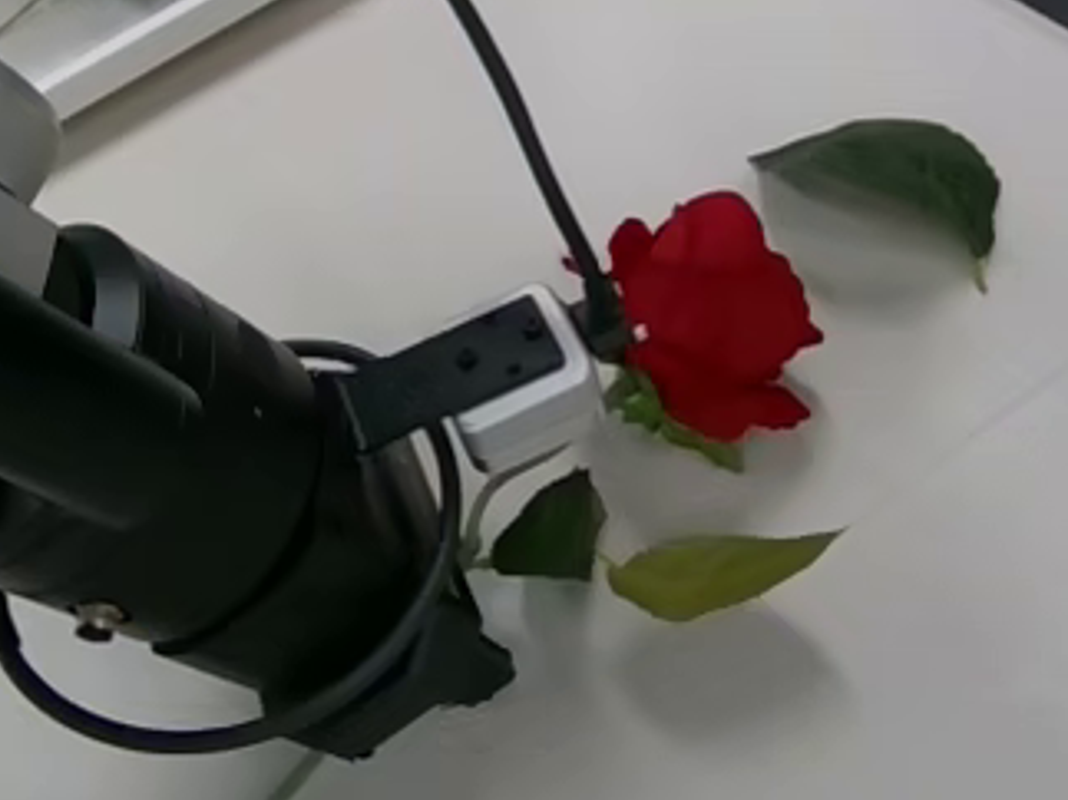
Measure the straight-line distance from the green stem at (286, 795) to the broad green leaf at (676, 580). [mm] around 153 mm
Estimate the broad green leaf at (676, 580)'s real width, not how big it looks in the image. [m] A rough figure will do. around 0.02 m
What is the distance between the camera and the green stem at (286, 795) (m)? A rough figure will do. around 0.42 m
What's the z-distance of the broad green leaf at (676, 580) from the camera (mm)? around 377 mm
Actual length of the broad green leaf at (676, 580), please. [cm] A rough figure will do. around 6 cm
